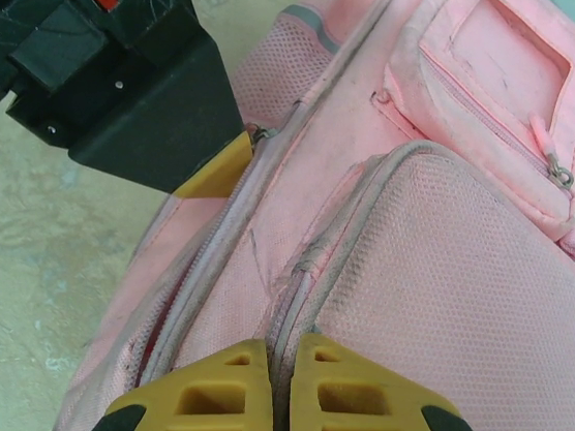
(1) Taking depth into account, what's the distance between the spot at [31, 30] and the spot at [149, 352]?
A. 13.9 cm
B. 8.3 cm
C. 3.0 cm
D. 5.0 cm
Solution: B.
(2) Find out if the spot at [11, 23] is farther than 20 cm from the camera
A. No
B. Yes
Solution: A.
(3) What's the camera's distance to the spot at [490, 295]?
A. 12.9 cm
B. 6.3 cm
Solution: A.
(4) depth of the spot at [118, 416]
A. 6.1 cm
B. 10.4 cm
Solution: A.
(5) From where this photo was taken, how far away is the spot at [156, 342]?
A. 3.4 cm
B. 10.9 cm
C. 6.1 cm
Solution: B.
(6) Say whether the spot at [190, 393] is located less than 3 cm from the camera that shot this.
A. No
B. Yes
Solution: A.
